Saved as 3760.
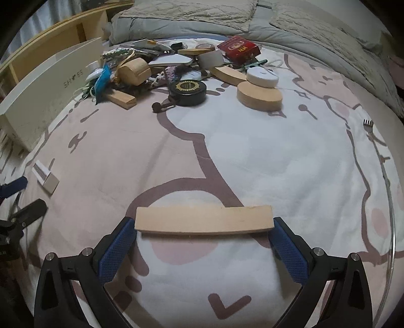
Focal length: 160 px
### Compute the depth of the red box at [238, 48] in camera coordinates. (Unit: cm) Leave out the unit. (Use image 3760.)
22.2

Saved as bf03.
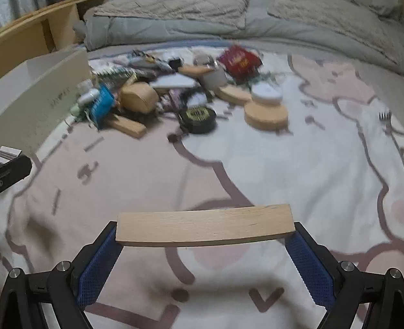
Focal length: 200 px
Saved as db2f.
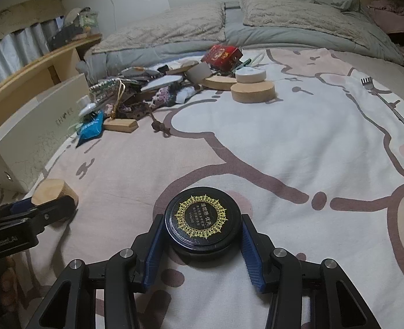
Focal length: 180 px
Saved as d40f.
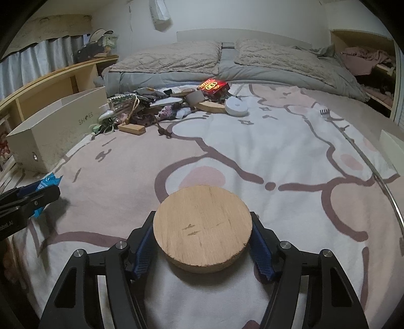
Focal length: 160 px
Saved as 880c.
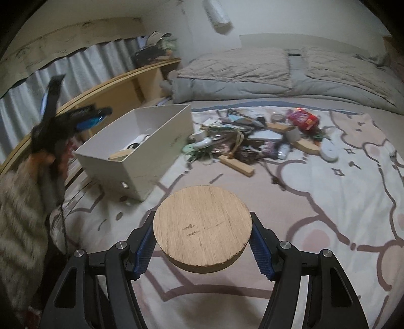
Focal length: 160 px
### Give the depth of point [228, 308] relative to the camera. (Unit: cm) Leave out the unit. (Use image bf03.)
12.4

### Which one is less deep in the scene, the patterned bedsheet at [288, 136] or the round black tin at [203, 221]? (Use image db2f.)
round black tin

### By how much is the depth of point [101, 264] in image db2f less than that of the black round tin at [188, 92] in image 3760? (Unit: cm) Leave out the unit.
10.5

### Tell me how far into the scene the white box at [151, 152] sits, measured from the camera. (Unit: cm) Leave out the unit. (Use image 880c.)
33.0

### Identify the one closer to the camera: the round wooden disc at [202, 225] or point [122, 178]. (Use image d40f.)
round wooden disc at [202, 225]

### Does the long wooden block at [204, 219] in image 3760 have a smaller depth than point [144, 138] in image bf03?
yes

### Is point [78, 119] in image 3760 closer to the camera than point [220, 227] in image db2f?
no

